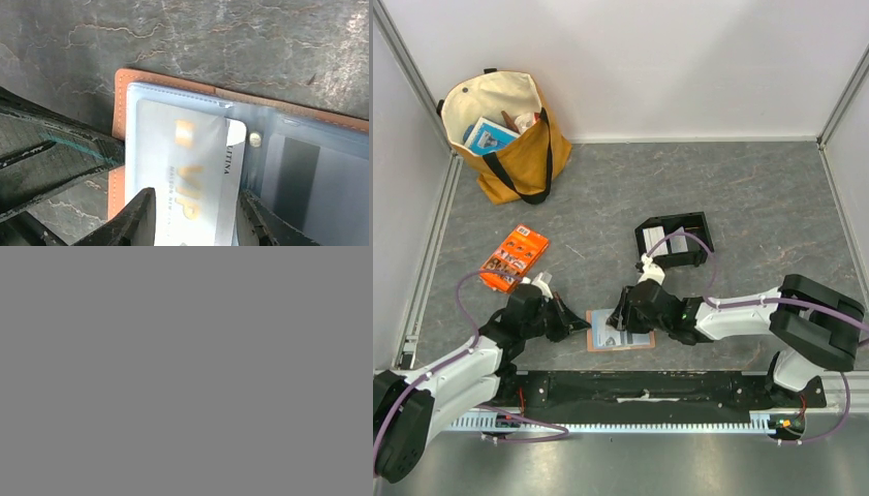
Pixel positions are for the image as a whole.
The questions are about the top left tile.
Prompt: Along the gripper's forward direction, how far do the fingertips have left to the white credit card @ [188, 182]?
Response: 1.2 centimetres.

